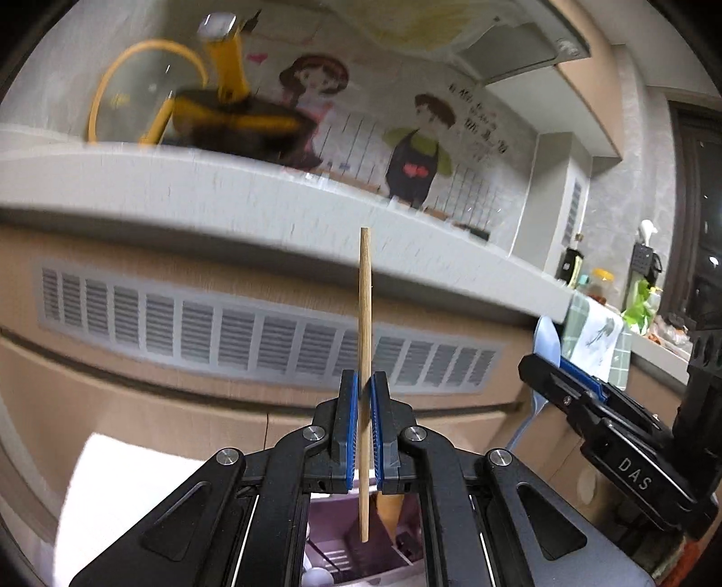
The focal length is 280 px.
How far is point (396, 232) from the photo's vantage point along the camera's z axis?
0.717 ft

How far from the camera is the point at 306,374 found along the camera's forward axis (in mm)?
264

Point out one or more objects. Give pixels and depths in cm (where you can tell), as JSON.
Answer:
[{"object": "purple utensil caddy", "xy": [343, 533], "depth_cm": 21.4}, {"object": "single wooden chopstick", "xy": [364, 343]}, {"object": "white textured cloth", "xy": [122, 488]}, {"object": "wooden spoon", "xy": [391, 508], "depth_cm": 19.5}]

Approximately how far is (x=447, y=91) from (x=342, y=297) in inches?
36.32

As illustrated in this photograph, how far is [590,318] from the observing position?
0.375 meters

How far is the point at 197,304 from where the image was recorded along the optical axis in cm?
20.8

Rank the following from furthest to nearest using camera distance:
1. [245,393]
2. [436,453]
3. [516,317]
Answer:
1. [516,317]
2. [245,393]
3. [436,453]

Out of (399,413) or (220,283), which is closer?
(399,413)

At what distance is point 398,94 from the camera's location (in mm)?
686

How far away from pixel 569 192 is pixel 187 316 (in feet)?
3.980

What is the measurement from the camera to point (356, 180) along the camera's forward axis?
2.490ft

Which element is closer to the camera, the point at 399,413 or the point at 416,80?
the point at 399,413

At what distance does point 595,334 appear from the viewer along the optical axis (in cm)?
40.8

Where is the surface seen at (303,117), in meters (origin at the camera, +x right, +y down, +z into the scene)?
(-0.097, -0.314, 0.381)

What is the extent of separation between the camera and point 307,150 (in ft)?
2.253

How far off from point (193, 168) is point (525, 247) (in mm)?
1126

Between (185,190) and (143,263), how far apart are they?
79 millimetres

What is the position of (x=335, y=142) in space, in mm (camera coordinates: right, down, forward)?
(-76, -468, 700)
